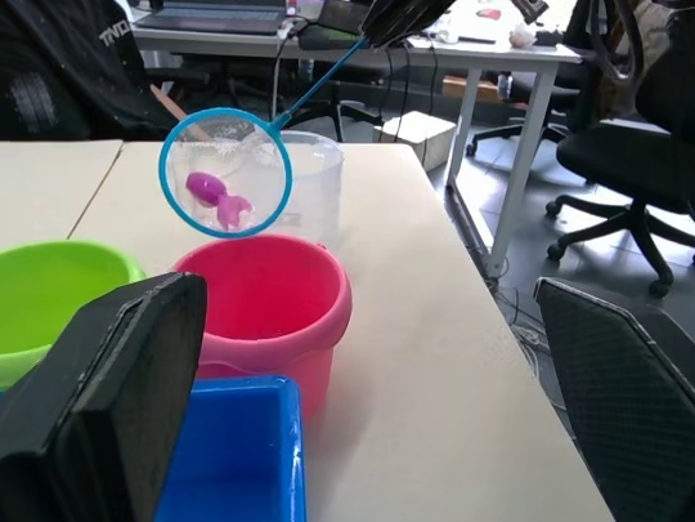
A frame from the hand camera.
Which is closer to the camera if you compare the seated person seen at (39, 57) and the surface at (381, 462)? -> surface at (381, 462)
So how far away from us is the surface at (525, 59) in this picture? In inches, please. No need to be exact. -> 43
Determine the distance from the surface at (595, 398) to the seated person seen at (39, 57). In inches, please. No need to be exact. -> 43
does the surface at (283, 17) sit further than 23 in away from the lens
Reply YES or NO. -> YES
